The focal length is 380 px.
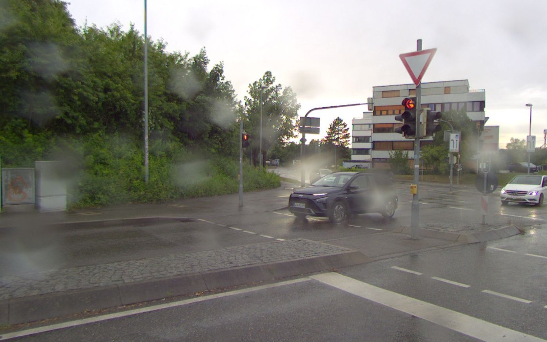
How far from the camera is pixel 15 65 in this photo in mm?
12827

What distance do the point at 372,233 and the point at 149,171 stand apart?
9.99 m

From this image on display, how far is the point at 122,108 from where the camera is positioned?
722 inches

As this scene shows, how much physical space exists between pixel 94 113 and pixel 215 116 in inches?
322

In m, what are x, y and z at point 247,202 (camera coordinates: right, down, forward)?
(-1.02, 1.19, 15.01)

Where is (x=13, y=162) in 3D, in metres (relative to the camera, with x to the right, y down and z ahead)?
(-8.51, -0.27, 12.54)

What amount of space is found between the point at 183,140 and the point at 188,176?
251 inches

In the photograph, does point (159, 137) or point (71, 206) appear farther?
point (159, 137)

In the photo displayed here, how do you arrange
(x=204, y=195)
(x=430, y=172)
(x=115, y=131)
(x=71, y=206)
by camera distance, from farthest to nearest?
(x=430, y=172) → (x=115, y=131) → (x=204, y=195) → (x=71, y=206)

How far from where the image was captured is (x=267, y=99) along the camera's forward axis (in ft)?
160

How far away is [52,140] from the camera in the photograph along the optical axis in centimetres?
1471

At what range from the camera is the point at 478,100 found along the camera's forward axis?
64889 millimetres

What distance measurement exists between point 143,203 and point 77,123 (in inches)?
192

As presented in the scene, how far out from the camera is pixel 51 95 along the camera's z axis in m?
13.6

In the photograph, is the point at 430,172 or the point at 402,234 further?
the point at 430,172

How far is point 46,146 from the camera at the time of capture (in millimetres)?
13995

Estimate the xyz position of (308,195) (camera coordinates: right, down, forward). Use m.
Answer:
(1.10, 0.74, 11.99)

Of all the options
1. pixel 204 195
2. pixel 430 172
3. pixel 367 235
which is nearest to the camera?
pixel 367 235

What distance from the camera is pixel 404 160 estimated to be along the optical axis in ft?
219

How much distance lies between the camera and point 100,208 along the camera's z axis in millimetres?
12307

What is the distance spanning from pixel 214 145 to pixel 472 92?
5592cm

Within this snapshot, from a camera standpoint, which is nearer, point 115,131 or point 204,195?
point 204,195

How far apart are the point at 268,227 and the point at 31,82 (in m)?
10.5
